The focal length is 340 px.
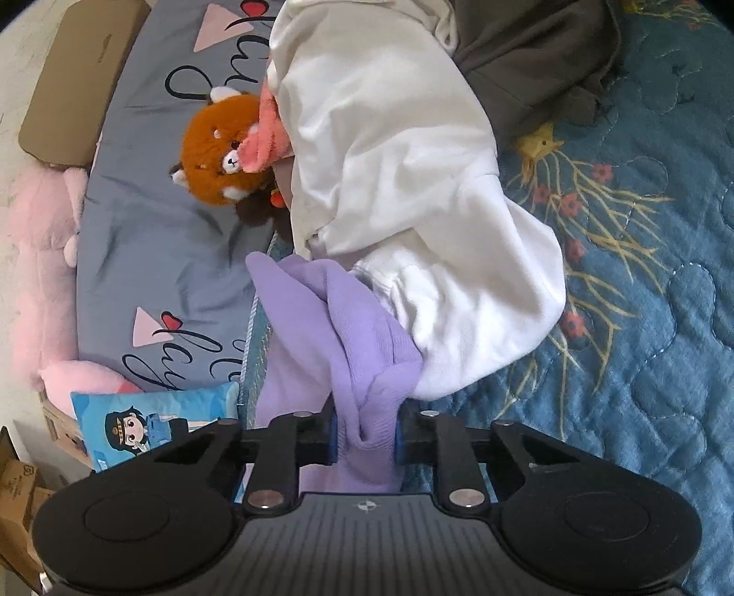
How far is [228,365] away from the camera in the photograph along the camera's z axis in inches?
26.27

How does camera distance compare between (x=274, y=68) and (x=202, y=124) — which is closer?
(x=274, y=68)

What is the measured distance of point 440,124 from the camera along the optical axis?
0.15 meters

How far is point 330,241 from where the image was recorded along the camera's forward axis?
0.26m

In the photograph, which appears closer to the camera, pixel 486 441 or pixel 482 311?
pixel 486 441

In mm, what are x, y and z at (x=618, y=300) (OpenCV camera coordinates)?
(94, -7, 103)

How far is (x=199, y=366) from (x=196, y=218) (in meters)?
0.32

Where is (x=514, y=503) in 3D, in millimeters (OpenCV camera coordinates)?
(27, 34, 53)

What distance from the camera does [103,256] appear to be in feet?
1.71

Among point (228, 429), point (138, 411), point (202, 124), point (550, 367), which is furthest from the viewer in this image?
point (138, 411)

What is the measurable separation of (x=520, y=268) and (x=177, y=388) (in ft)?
2.56

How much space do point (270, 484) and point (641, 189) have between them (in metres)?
0.16

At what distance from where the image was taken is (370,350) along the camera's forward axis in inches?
5.59

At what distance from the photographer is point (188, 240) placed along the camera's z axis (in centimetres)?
54.1

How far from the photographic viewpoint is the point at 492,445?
8.4 centimetres

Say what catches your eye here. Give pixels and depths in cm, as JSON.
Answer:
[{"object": "white sweatshirt", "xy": [404, 184], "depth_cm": 16.9}]

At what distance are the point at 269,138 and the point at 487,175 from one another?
28.5 cm

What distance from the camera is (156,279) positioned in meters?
0.57
